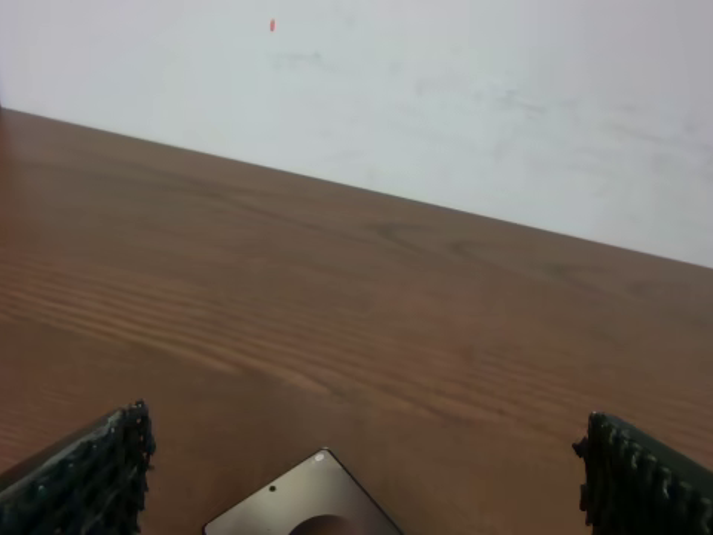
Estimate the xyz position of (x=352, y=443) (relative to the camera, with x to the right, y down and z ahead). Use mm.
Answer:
(-2, 106, 290)

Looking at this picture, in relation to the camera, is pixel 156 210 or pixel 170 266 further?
pixel 156 210

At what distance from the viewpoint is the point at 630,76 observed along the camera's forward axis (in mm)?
511

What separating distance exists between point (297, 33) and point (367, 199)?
20.2 centimetres

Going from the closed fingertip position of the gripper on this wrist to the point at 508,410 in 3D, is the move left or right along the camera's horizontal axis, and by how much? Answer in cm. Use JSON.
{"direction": "right", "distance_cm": 10.3}

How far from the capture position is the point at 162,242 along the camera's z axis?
437mm

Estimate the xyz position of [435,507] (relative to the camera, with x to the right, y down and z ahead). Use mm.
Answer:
(44, 132, 263)

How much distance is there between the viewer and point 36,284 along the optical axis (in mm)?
363

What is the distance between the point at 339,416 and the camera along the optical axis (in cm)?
30.5

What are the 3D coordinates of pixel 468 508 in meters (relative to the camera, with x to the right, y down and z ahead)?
(0.063, 0.135, 0.265)

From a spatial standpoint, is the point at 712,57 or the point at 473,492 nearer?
the point at 473,492

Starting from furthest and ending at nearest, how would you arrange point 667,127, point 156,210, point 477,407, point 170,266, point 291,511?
point 667,127, point 156,210, point 170,266, point 477,407, point 291,511

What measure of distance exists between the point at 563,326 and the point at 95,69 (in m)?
0.61

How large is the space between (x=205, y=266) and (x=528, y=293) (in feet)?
1.00

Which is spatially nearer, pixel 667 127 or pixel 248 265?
pixel 248 265

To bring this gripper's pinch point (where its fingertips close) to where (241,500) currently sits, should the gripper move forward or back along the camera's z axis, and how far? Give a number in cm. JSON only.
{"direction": "forward", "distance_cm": 15.5}

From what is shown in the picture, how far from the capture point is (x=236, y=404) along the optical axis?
0.986 ft

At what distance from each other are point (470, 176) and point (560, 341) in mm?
254

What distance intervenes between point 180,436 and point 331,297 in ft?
0.56

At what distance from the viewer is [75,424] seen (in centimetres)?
27.1

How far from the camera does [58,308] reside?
346 mm

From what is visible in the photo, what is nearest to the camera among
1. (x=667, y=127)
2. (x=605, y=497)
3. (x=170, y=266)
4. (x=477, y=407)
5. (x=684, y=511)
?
(x=684, y=511)

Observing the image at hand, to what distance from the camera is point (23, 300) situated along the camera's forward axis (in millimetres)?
346

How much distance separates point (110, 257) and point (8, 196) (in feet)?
0.47

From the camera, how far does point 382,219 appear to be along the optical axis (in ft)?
1.82

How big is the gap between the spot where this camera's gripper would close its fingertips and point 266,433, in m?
0.21

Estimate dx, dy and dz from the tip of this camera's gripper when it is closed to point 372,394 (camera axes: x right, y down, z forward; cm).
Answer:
(0.7, 5.2, 23.0)
